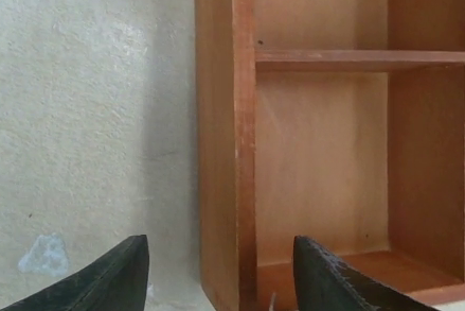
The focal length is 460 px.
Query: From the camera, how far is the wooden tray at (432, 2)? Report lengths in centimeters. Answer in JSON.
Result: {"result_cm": 17.8}
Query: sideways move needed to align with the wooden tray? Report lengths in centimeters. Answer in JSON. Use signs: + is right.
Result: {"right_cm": 8.3}
